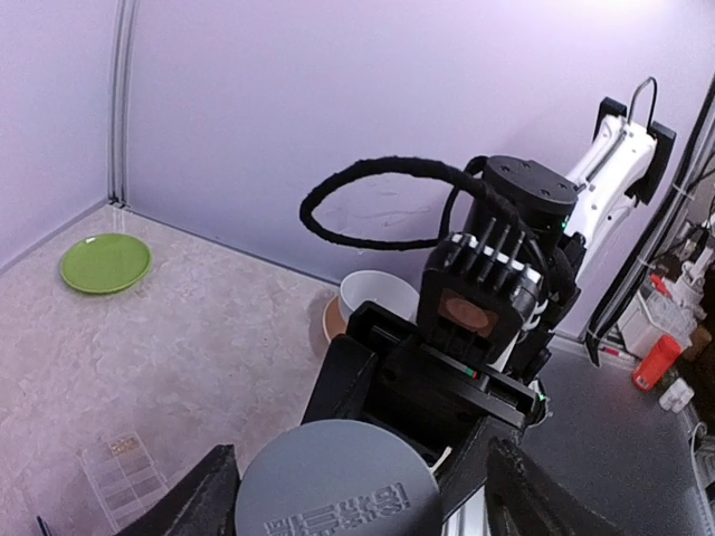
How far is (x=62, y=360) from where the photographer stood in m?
0.378

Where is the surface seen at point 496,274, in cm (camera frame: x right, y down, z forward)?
(4.2, 0.2, 11.5)

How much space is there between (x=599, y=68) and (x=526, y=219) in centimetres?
47.5

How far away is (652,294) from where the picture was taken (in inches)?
26.88

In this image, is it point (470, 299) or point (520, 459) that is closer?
point (520, 459)

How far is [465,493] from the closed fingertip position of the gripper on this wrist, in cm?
6.4

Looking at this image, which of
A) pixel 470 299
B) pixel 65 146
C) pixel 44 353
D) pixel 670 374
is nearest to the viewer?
pixel 470 299

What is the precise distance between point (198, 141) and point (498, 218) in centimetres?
66.6

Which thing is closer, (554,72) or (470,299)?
(470,299)

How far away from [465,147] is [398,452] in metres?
0.565

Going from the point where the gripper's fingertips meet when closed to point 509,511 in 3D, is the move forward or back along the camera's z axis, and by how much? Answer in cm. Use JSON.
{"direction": "back", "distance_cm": 1.7}

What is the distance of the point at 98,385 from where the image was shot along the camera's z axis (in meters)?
0.373

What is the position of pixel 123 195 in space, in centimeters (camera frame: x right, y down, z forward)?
(-51.1, -15.8, 74.5)

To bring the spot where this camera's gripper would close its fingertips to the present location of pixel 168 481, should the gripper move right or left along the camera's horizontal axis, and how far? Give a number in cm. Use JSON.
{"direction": "left", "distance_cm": 18.7}

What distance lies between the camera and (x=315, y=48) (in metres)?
0.543

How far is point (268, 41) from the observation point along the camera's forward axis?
54.9 centimetres

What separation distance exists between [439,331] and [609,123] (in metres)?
0.316

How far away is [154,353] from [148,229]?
0.295 m

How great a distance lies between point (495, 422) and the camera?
0.485ft

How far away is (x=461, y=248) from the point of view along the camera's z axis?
0.391ft

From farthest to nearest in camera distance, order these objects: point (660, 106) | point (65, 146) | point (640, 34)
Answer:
point (65, 146), point (660, 106), point (640, 34)

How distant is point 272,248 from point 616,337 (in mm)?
764

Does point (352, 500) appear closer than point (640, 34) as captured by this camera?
Yes

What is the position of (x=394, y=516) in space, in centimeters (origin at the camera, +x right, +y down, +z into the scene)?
(0.8, 5.7, 7.8)

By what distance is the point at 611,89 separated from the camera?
1.559ft

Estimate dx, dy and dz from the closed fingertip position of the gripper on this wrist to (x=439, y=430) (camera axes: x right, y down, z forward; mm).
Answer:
(37, 26, 80)

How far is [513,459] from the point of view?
7.9cm
